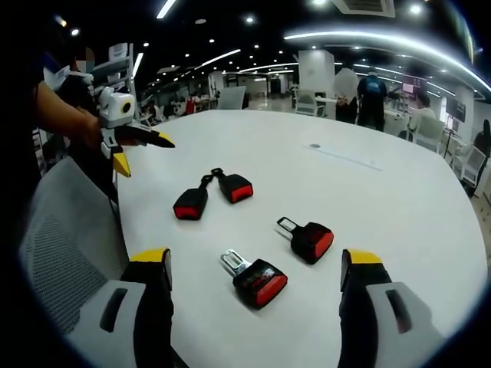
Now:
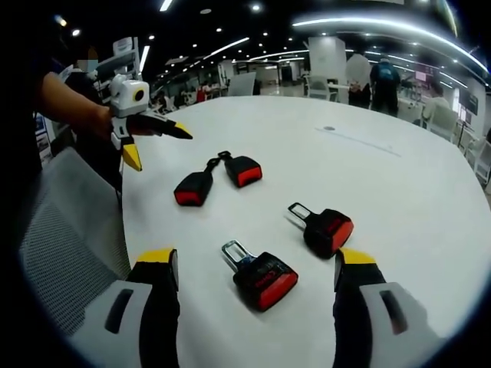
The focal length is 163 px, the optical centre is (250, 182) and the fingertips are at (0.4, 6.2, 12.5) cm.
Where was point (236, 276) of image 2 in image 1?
[235, 280]
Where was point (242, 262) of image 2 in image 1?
[239, 268]
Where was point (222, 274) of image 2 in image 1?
[222, 279]
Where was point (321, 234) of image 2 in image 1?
[305, 243]
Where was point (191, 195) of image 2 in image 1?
[189, 210]
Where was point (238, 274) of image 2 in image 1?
[236, 279]
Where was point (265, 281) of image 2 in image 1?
[260, 282]
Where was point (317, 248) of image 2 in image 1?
[302, 255]
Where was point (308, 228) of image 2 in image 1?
[294, 239]
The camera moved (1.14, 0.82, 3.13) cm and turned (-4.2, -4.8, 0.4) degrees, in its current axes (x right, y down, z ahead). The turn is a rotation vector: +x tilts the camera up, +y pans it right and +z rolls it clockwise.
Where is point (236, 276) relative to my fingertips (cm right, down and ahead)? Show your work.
In image 1: (235, 280)
Lens distortion: too large to triangulate
Depth by eye ≈ 13.6 cm
Right of the camera ≈ -1.4 cm
Down from the camera ≈ 9.0 cm
Offset = (right, down, depth) - fingertips = (-1.4, 9.0, 13.6) - (0.4, 6.2, 12.5) = (-1.8, 2.8, 1.1) cm
Would closing now pinch that exact spot? no
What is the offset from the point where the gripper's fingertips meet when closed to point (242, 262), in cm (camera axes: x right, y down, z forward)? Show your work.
In image 1: (239, 268)
Lens distortion: small
Corrected for the turn = (239, 268) rotated by (4.2, 4.8, -0.4) degrees = (253, 253)
Disparity in x = 253 - 242 = 11 px
Pixels from centre = 253 - 250 = 3 px
Depth = (focal length * move right - pixels from centre * move ahead) / disparity = (163 * 1.14 - 3 * 3.13) / 11 = (185.82 - 9.39) / 11 = 176.43 / 11 = 16.0 cm
Right of the camera ≈ -0.9 cm
Down from the camera ≈ 8.6 cm
Offset = (right, down, depth) - fingertips = (-0.9, 8.6, 16.0) - (0.4, 6.2, 12.5) = (-1.3, 2.4, 3.5) cm
Would closing now pinch that exact spot? no
